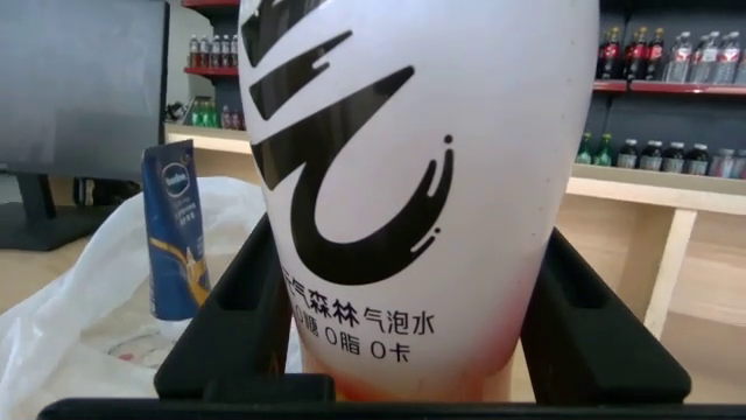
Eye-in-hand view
Can you confirm whether the blue pouch is narrower than 4 centimeters?
(A) No (B) Yes

A

Left or right: which way does the bottle travel to reach the blue pouch in this shot?
(A) right (B) left

B

Is the blue pouch closer to the camera than the bottle? Pick closer if so, farther if not.
(A) farther (B) closer

B

